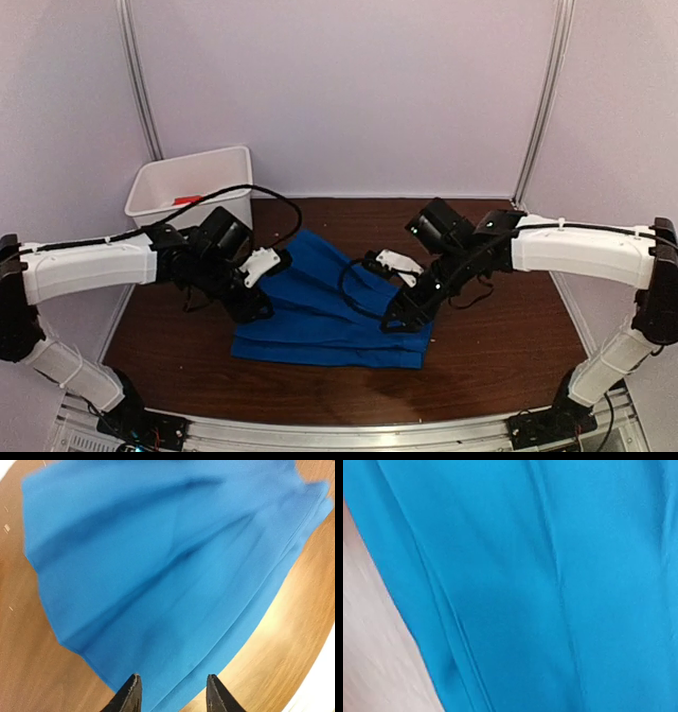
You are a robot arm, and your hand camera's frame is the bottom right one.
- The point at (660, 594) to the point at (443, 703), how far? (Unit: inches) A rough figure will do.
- 5 in
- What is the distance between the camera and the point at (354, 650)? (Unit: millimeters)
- 218 mm
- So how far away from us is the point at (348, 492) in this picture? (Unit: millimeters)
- 234 mm
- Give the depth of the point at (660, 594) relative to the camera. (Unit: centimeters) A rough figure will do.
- 18 cm
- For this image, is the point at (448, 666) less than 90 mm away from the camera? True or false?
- false
